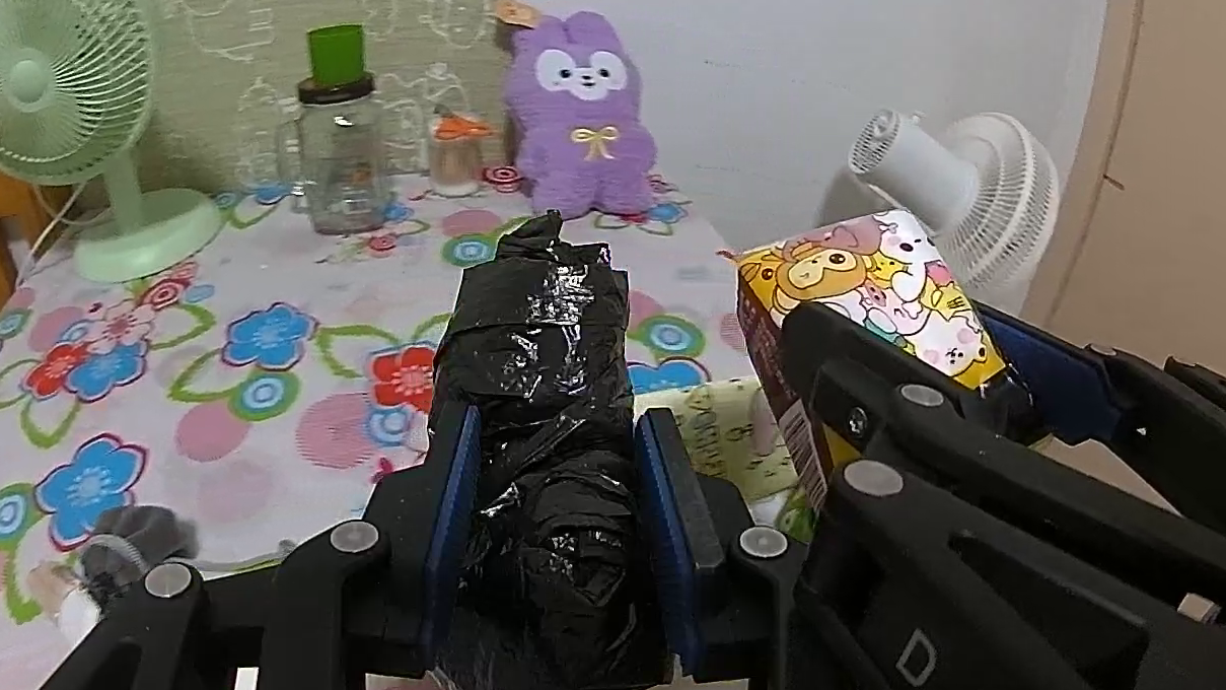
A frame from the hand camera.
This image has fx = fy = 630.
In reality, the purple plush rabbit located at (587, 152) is 11.7 cm wide.
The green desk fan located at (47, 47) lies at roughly 33.4 cm from the camera.
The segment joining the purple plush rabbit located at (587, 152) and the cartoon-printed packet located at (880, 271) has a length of 45.8 cm.
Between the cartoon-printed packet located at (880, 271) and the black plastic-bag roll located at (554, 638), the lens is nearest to the black plastic-bag roll.
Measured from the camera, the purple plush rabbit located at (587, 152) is 57.4 cm away.
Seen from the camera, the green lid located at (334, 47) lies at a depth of 49.0 cm.
